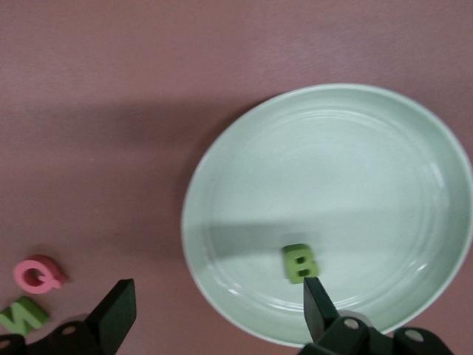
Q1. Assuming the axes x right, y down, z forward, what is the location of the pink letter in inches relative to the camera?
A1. (-6.7, 3.3, 9.5)

